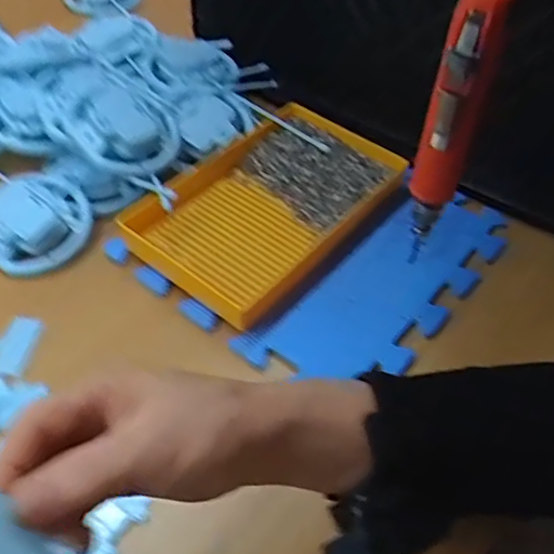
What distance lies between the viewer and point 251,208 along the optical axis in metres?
0.602

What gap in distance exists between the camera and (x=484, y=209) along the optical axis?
2.098 feet

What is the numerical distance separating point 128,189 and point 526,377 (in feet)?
1.305

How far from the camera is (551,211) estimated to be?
24.41 inches

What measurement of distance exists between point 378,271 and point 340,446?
258 mm

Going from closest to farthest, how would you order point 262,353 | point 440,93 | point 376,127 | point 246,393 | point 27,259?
point 246,393 → point 440,93 → point 262,353 → point 27,259 → point 376,127

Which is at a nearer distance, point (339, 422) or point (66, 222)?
point (339, 422)

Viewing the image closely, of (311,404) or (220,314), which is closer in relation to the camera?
(311,404)

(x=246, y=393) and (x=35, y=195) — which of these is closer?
(x=246, y=393)

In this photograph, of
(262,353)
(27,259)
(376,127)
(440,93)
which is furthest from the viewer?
(376,127)

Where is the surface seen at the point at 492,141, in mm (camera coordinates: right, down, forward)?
(206, -129, 582)

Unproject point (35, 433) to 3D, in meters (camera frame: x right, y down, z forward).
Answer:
(-0.100, 0.065, 0.263)

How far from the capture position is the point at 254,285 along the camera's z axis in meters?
0.532

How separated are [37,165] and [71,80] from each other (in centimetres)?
9.0

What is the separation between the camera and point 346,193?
1.944ft

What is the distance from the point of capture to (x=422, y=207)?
1.538 feet

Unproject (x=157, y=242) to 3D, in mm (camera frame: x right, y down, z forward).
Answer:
(-107, -31, 559)

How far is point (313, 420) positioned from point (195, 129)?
0.399 m

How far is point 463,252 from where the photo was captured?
57.8 centimetres

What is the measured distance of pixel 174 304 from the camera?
1.772 ft

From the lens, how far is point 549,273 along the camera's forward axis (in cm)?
57.5

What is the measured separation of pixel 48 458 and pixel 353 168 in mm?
424
